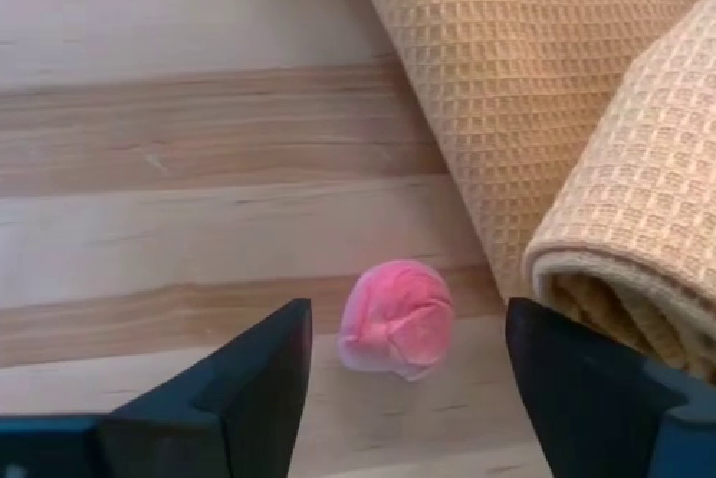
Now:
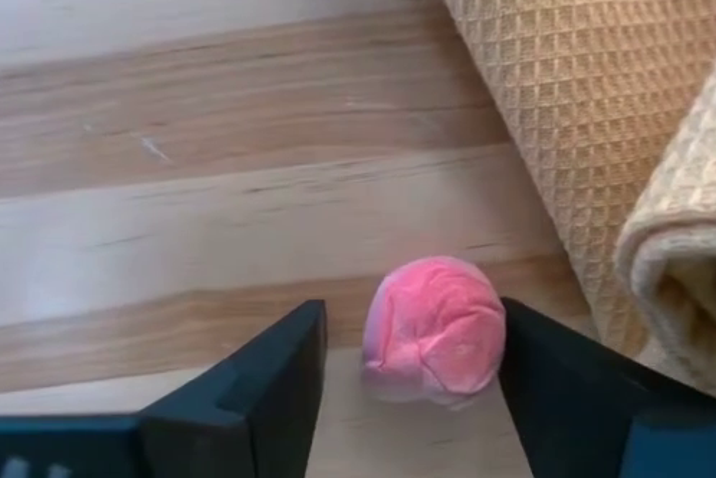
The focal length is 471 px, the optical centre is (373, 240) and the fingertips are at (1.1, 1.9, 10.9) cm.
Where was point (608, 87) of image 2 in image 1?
[522, 139]
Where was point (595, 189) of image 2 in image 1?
[511, 216]
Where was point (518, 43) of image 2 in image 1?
[456, 104]
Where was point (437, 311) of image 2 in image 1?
[404, 301]
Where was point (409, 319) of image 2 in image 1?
[381, 305]
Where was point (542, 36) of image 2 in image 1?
[474, 100]
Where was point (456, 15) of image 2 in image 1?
[411, 76]
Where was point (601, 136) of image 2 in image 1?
[516, 176]
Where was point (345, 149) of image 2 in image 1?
[319, 172]
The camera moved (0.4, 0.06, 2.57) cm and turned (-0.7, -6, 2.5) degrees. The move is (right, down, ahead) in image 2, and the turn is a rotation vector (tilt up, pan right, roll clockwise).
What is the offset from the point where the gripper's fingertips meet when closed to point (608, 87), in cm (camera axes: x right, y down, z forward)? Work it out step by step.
In image 1: (522, 139)
Lens distortion: small
Without the rotation = (522, 139) rotated by (0.7, 6, -2.5) degrees = (574, 121)
Shift in x = 574 - 608 = -34 px
Pixels from centre = 574 - 373 = 201 px
Depth = (focal length · move right - pixels from centre · move ahead) / shift = (471 · 0.4 - 201 · 2.57) / (-34) = (188.4 - 516.57) / (-34) = -328.17 / (-34) = 9.7 cm
Right of the camera = (x - centre x) · depth / focal length = (608 - 373) · 9.7 / 471 = 4.8 cm
Down from the camera = (y - centre y) · depth / focal length = (87 - 240) · 9.7 / 471 = -3.2 cm
Offset = (right, down, depth) - fingertips = (4.8, -3.2, 9.7) - (1.1, 1.9, 10.9) = (3.7, -5.1, -1.2) cm
Between the fingers? no
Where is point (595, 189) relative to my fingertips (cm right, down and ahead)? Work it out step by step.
In image 1: (511, 216)
Lens distortion: small
Without the rotation = (511, 216) rotated by (0.7, 6, -2.5) degrees = (565, 202)
Shift in x = 565 - 595 = -30 px
Pixels from centre = 565 - 373 = 192 px
Depth = (focal length · move right - pixels from centre · move ahead) / shift = (471 · 0.4 - 192 · 2.57) / (-30) = (188.4 - 493.44) / (-30) = -305.04 / (-30) = 10.2 cm
Right of the camera = (x - centre x) · depth / focal length = (595 - 373) · 10.2 / 471 = 4.8 cm
Down from the camera = (y - centre y) · depth / focal length = (189 - 240) · 10.2 / 471 = -1.1 cm
Offset = (right, down, depth) - fingertips = (4.8, -1.1, 10.2) - (1.1, 1.9, 10.9) = (3.7, -3.0, -0.7) cm
Between the fingers? no
